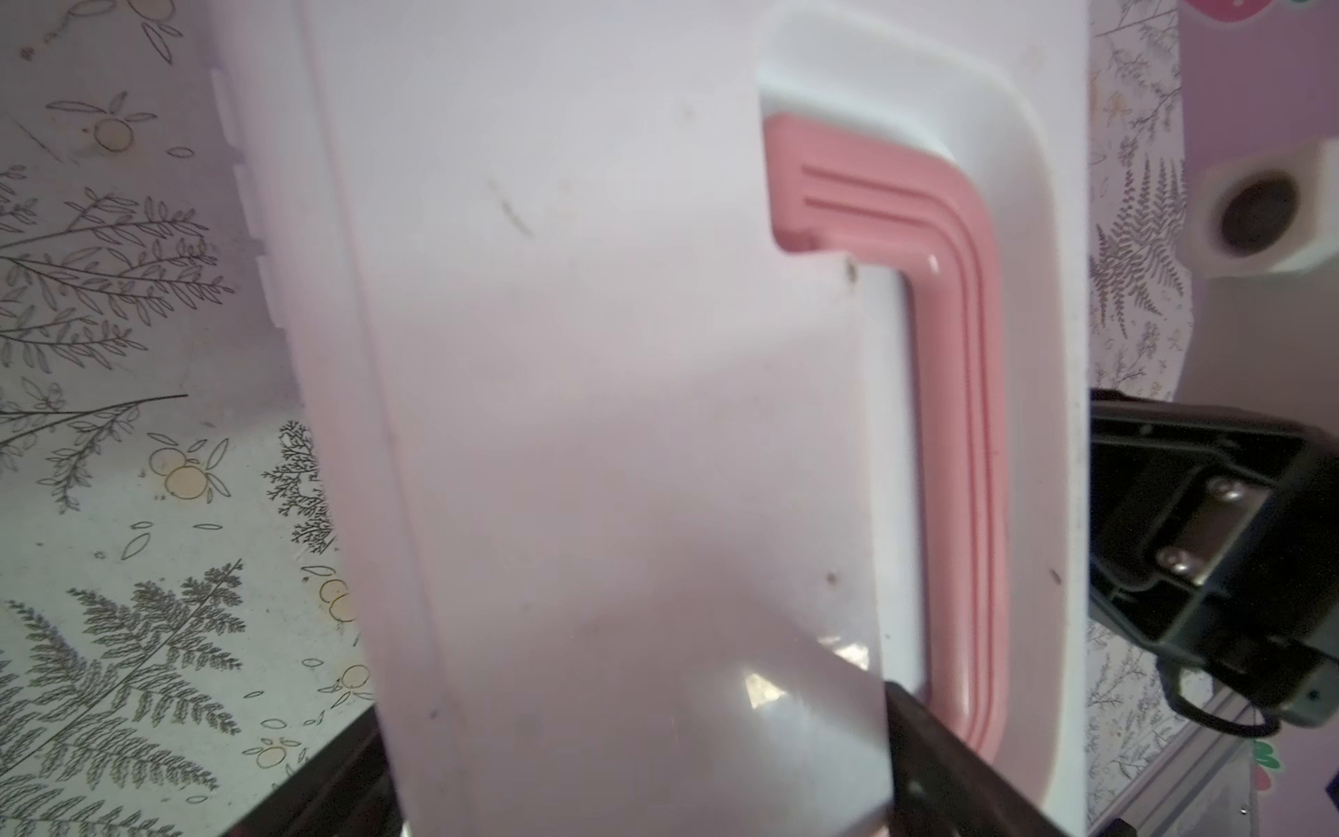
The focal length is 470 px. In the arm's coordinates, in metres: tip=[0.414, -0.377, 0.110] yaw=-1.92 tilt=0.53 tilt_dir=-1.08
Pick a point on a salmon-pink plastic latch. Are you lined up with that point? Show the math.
Salmon-pink plastic latch: at (872, 199)
Spot straight below the gripper: (553, 551)
Gap right in the image ≈ 0.028 m
Gap up in the image ≈ 0.087 m
Image right, in the arm's axes = (cos(yaw), sin(yaw)) = (cos(-1.92), sin(-1.92)) = (-0.342, -0.940)
Image up, in the arm's axes = (-sin(yaw), cos(yaw)) = (0.940, -0.342)
Move = gap right × image right + gap up × image up = 0.028 × (-0.342, -0.940) + 0.087 × (0.940, -0.342) = (0.072, -0.056) m
New position = tip + move = (0.414, -0.377) + (0.072, -0.056) = (0.486, -0.433) m
Length of the move = √(0.072² + (-0.056)²) = 0.091 m
Lined up (within 0.02 m)? 0.091 ≥ 0.02, so no
